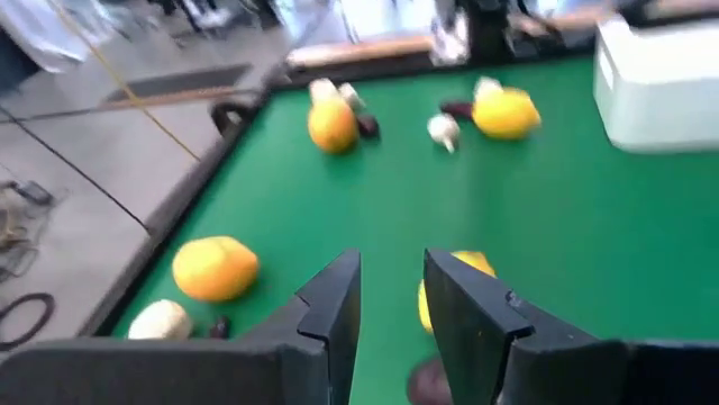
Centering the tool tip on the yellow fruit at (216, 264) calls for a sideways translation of 14 cm left.
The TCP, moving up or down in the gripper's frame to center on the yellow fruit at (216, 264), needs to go 10 cm down.
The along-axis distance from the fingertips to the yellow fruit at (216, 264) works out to 18 cm.
